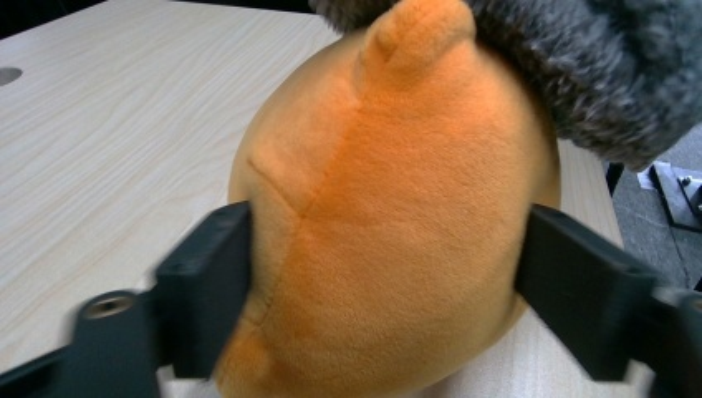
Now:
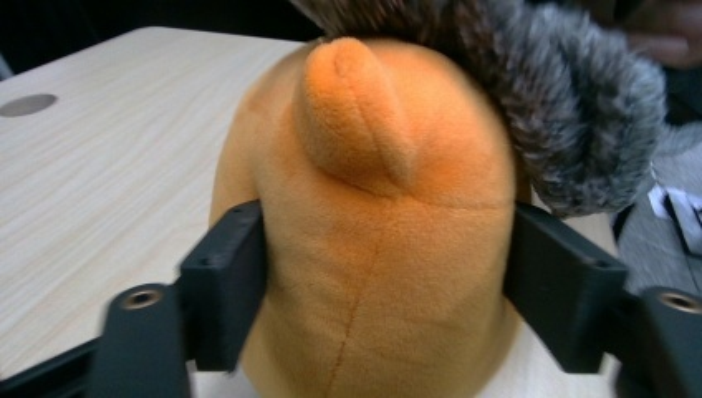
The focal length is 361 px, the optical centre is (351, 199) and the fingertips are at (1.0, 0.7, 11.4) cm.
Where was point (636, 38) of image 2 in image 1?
out of view
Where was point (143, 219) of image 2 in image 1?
[120, 195]
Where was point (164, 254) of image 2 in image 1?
[144, 230]
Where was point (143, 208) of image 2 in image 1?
[119, 183]
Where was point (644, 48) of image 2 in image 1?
out of view
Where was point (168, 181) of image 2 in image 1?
[146, 155]
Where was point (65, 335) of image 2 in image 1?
[37, 317]
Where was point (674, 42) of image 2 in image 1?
out of view
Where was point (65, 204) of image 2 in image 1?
[34, 181]
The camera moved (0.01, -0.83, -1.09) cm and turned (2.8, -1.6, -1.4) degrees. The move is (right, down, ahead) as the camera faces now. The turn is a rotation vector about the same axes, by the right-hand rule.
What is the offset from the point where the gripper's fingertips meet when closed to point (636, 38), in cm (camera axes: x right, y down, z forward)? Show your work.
In image 1: out of view, so can't triangulate
Estimated depth ≈ 15.0 cm
Right of the camera ≈ 12.0 cm
Down from the camera ≈ -6.7 cm
From the fingertips = (right, down, depth) - fingertips = (12.0, -6.7, 15.0) - (1.0, 0.7, 11.4) = (11.0, -7.4, 3.6) cm
Would closing now pinch that exact spot? no
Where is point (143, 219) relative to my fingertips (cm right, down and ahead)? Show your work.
In image 1: (120, 195)
Lens distortion: small
With the camera's turn undone = (120, 195) rotated by (-2.8, 1.6, 1.4) degrees = (134, 207)
Disparity in y = 207 - 219 = -12 px
Pixels from centre = 207 - 199 = 8 px
Depth = (focal length × move down - pixels from centre × move ahead) / disparity = (361 × (-0.83) - 8 × (-1.09)) / (-12) = (-299.63 - (-8.72)) / (-12) = -290.91 / (-12) = 24.2 cm
Right of the camera ≈ -14.1 cm
Down from the camera ≈ 1.4 cm
From the fingertips = (right, down, depth) - fingertips = (-14.1, 1.4, 24.2) - (1.0, 0.7, 11.4) = (-15.1, 0.7, 12.8) cm
Would closing now pinch that exact spot? no
